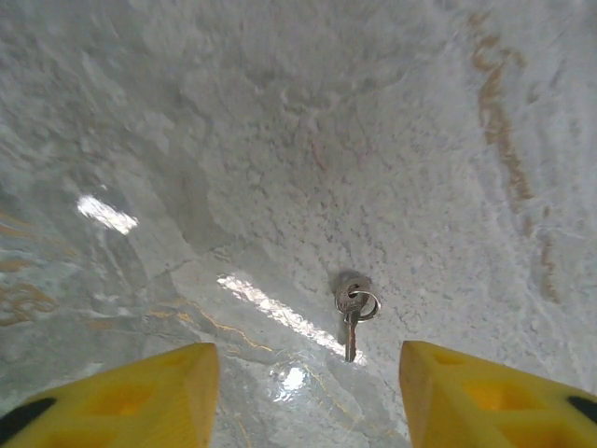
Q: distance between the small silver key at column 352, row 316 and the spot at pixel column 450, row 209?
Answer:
Measured point to point, the small silver key at column 352, row 316 and the spot at pixel column 450, row 209 are 55mm apart.
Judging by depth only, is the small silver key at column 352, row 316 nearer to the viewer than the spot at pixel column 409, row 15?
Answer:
no
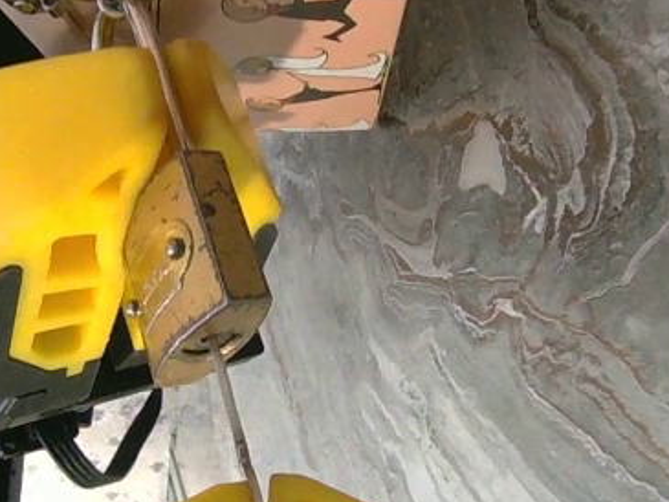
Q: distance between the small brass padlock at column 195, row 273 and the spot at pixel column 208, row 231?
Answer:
Measured point to point, the small brass padlock at column 195, row 273 and the spot at pixel column 208, row 231 are 6mm apart.
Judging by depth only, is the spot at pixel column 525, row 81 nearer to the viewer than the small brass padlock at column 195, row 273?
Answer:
no
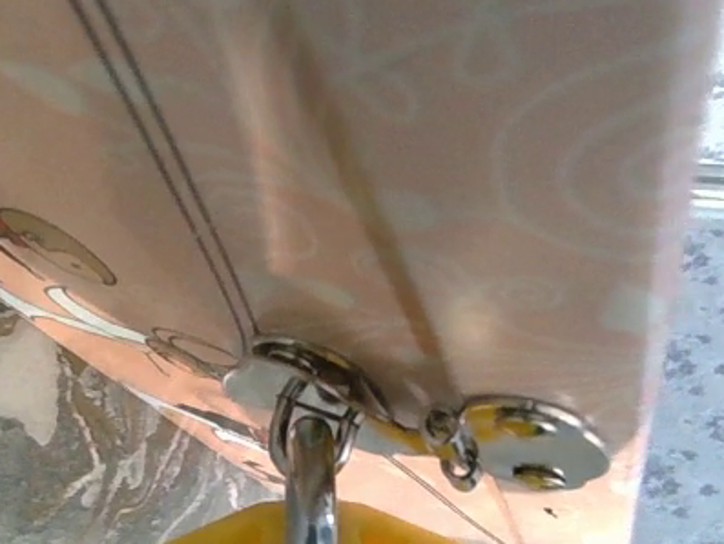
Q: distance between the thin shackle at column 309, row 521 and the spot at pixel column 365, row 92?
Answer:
Measured point to point, the thin shackle at column 309, row 521 and the spot at pixel column 365, row 92 are 43mm apart.
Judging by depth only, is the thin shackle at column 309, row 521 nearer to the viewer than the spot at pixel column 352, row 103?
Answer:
no
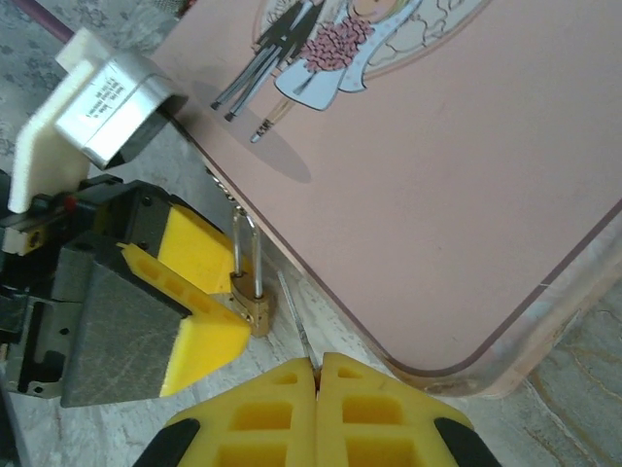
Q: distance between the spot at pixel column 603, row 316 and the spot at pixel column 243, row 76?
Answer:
Measured point to point, the spot at pixel column 603, row 316 and the spot at pixel column 243, row 76 are 170mm apart.
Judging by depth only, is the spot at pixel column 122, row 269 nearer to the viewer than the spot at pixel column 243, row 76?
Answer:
yes
